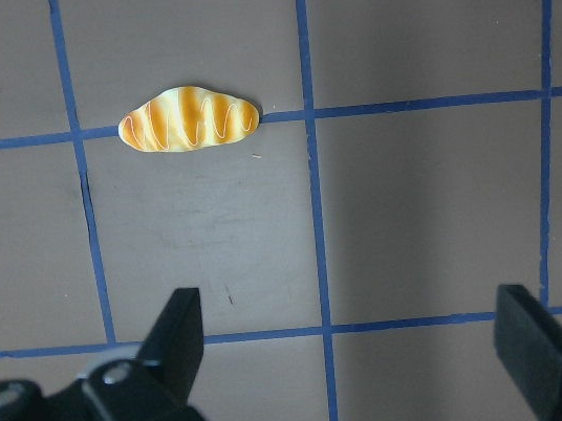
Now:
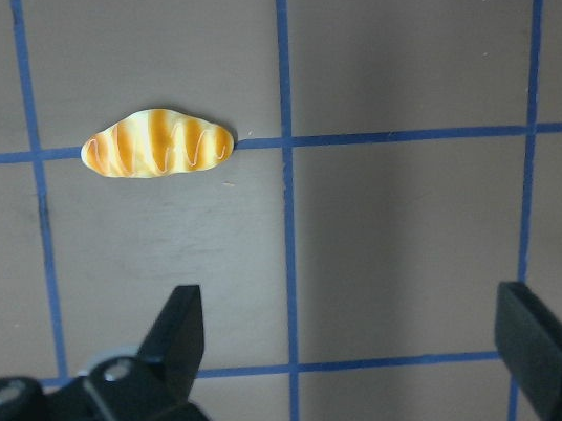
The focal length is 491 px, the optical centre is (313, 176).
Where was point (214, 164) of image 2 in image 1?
[242, 137]
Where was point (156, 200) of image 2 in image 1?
[189, 174]
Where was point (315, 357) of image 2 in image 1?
[347, 319]
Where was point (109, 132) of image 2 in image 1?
[143, 109]
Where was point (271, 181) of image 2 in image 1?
[296, 152]
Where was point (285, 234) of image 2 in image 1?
[311, 202]
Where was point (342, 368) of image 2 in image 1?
[370, 328]
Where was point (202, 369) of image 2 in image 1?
[240, 333]
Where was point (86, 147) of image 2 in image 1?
[122, 123]
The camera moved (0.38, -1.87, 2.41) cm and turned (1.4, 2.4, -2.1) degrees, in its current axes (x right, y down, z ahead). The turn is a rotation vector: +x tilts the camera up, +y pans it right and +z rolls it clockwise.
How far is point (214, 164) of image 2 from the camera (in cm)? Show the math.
Same point in image 1: (242, 137)
Lens distortion: small
Corrected for the turn = (242, 137) rotated by (-1.4, -2.4, 2.1) degrees = (222, 146)
Disparity in y = 146 − 164 = -18 px
Pixels from centre = 146 − 176 = -30 px
Depth = (focal length × move down − pixels from centre × move ahead) ÷ disparity = (491 × (-1.87) − (-30) × 2.41) ÷ (-18) = (-918.17 − (-72.3)) ÷ (-18) = -845.87 ÷ (-18) = 47.0 cm
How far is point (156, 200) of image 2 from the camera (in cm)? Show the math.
Same point in image 1: (189, 174)
Lens distortion: small
Corrected for the turn = (189, 174) rotated by (-1.4, -2.4, 2.1) degrees = (167, 181)
Disparity in y = 181 − 200 = -19 px
Pixels from centre = 181 − 176 = 5 px
Depth = (focal length × move down − pixels from centre × move ahead) ÷ disparity = (491 × (-1.87) − 5 × 2.41) ÷ (-19) = (-918.17 − 12.05) ÷ (-19) = -930.22 ÷ (-19) = 49.0 cm
